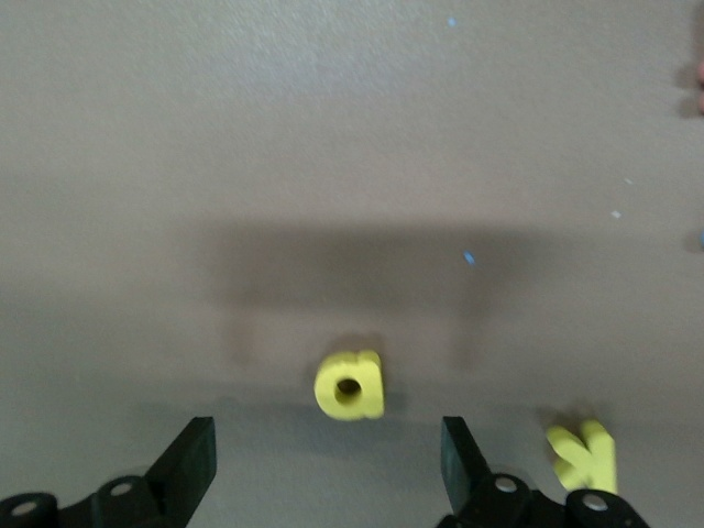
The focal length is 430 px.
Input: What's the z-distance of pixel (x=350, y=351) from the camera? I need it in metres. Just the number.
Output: 0.158
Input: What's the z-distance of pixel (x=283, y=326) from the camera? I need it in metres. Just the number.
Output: 0.156
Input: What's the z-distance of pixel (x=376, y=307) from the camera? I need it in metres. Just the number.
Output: 0.153
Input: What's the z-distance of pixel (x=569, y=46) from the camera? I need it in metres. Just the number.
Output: 0.128
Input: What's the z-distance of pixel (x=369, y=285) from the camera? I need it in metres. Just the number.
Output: 0.151
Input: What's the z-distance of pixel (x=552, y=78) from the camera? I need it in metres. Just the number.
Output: 0.131
